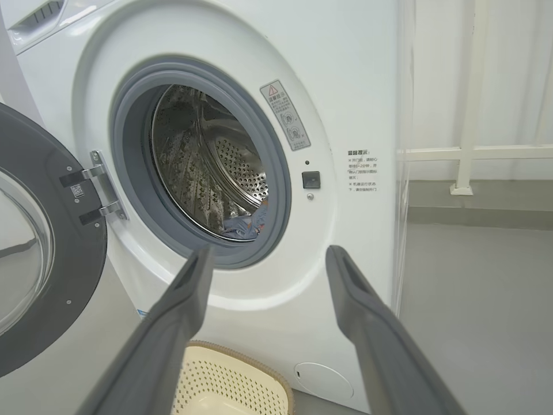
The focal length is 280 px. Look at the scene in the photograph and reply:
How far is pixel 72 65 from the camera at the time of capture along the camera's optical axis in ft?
1.244

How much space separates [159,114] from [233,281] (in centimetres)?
33.1

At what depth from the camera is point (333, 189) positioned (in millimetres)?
334

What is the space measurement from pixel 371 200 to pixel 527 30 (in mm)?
926

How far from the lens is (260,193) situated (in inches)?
29.80

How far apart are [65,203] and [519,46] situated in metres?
1.218

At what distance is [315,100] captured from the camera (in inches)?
11.17

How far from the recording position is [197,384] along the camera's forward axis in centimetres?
55.3

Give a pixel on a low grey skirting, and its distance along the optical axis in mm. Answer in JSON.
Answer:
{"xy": [515, 212], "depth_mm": 906}

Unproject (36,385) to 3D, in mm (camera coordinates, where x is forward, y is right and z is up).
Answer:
(634, -595, -442)

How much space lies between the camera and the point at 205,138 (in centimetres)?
72.2

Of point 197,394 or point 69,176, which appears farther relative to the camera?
point 197,394

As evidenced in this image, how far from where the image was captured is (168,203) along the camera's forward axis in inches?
21.69

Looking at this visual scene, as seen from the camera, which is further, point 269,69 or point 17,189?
point 17,189

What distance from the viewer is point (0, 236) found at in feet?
1.232

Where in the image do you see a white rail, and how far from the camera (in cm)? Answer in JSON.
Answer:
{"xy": [498, 153], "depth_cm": 91.7}

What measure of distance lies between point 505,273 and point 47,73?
1116mm

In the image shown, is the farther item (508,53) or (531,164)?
(531,164)

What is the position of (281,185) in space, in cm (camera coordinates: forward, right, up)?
(36.1, 0.6, 2.8)
